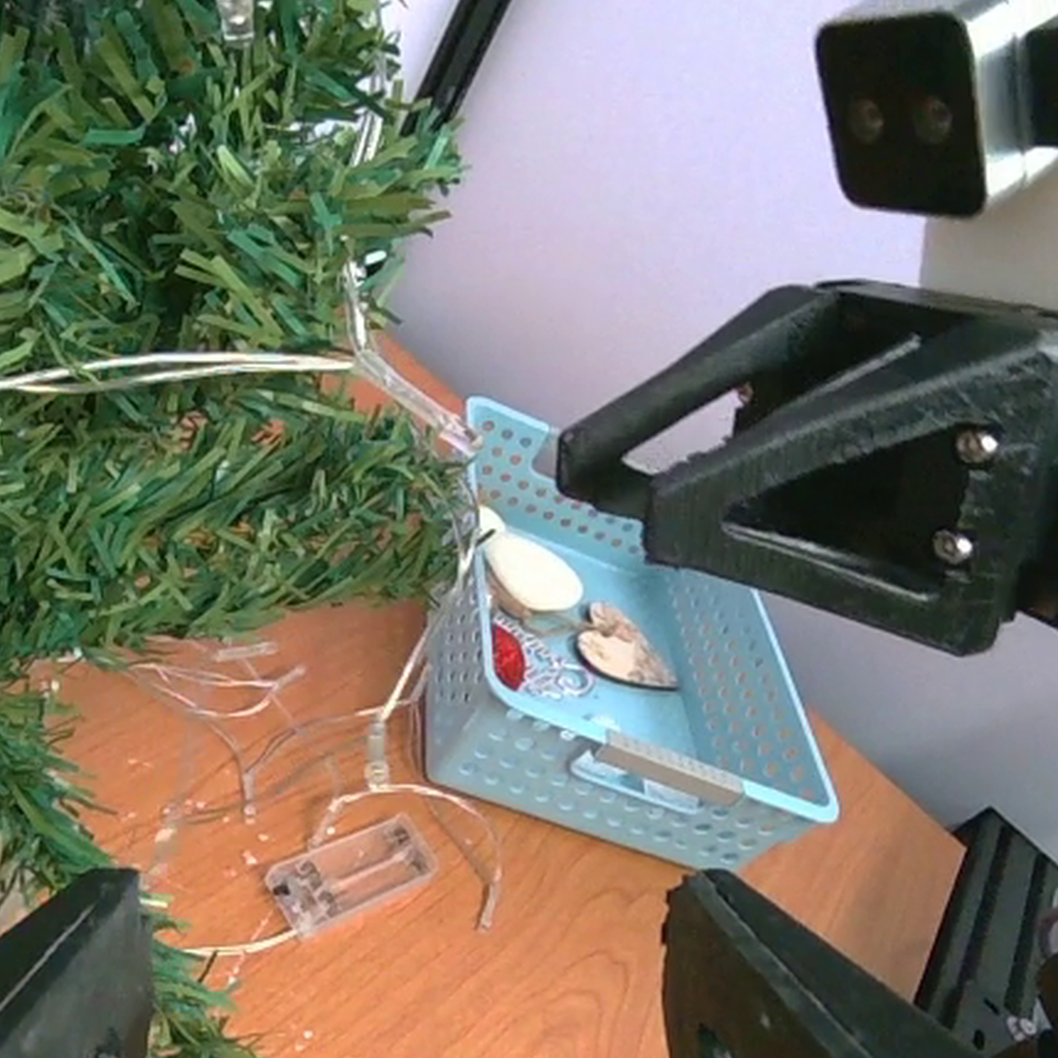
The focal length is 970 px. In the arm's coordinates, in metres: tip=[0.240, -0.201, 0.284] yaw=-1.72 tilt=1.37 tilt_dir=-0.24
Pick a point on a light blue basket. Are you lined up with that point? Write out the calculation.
Light blue basket: at (702, 776)
Going straight down, the gripper lands: below the picture
Error right in the picture ≈ 0.243 m
Error up in the picture ≈ 0.259 m
Picture right, in the arm's axes = (cos(yaw), sin(yaw)) = (cos(-1.72), sin(-1.72)) = (-0.149, -0.989)
Picture up, in the arm's axes = (-sin(yaw), cos(yaw)) = (0.989, -0.149)
Move = error right × picture right + error up × picture up = 0.243 × (-0.149, -0.989) + 0.259 × (0.989, -0.149) = (0.220, -0.279) m
Target = tip + move = (0.240, -0.201) + (0.220, -0.279) = (0.460, -0.480) m
Length of the move = √(0.220² + (-0.279)²) = 0.355 m
Lined up (within 0.02 m)? 0.355 ≥ 0.02, so no
